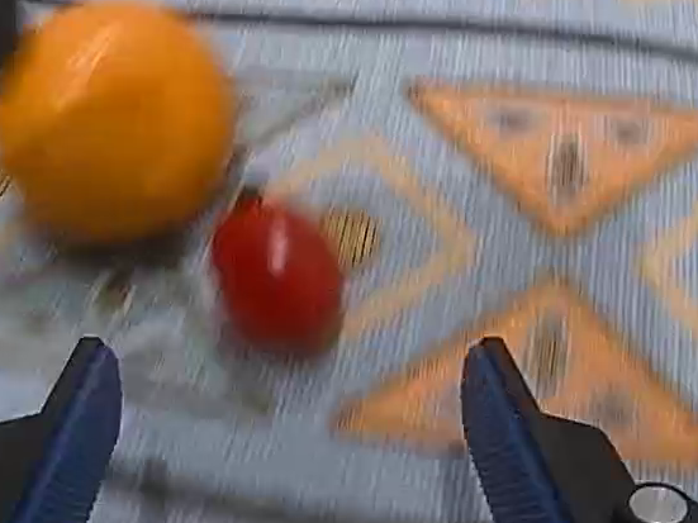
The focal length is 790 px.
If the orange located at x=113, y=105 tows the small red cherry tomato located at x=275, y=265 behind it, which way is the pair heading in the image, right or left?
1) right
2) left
2
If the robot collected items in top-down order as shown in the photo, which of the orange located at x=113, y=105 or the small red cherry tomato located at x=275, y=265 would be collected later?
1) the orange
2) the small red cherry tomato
2
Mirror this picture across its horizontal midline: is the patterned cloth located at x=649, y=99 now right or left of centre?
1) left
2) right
2
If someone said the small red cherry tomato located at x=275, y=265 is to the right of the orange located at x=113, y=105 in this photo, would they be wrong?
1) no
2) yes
1
